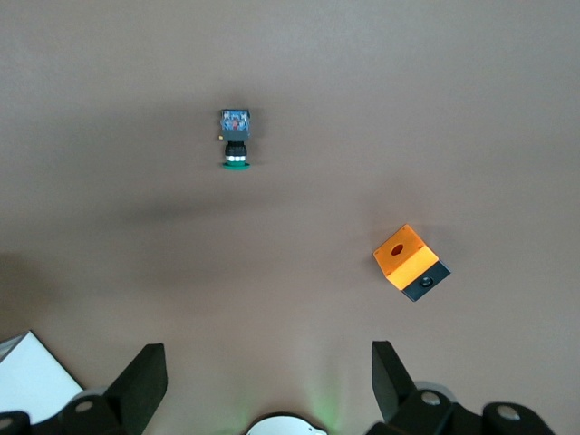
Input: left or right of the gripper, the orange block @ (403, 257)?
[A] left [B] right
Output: [B]
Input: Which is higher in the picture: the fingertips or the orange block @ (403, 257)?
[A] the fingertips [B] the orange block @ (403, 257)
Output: [B]
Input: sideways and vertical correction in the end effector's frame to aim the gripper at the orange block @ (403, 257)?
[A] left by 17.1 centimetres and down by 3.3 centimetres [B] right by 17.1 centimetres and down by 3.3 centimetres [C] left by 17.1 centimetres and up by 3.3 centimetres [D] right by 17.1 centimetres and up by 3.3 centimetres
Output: [B]
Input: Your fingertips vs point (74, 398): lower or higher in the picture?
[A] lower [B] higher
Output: [B]
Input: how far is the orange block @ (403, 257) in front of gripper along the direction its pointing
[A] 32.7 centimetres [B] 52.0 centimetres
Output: [A]
